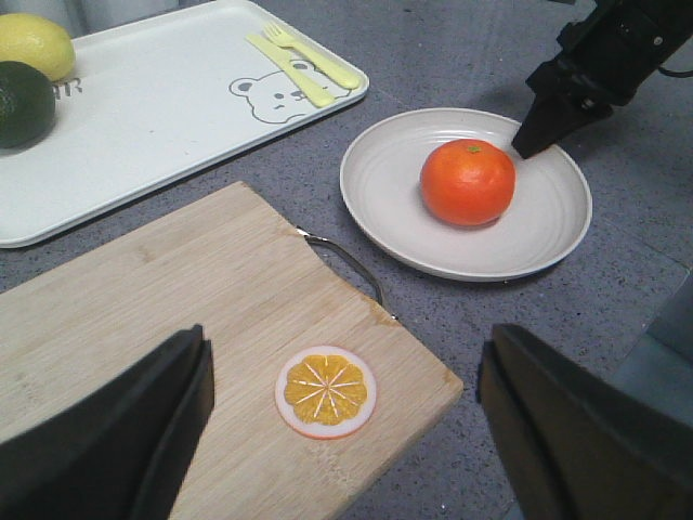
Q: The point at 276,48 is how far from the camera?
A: The camera is 60.9 cm from the point at 276,48.
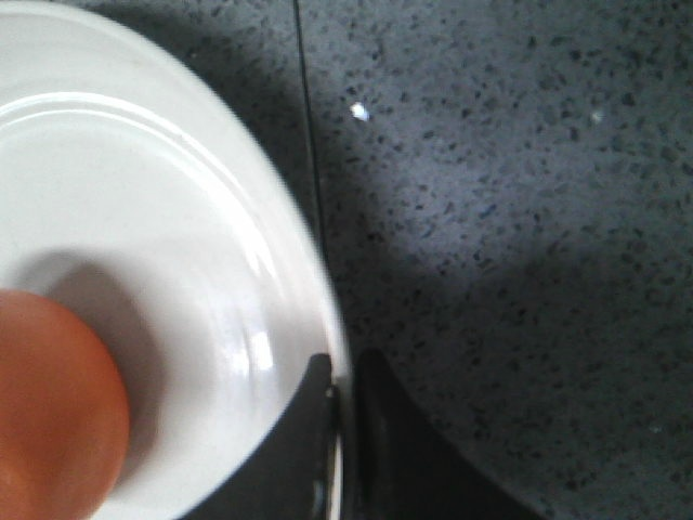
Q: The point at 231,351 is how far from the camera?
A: The camera is 14.5 cm from the point at 231,351.
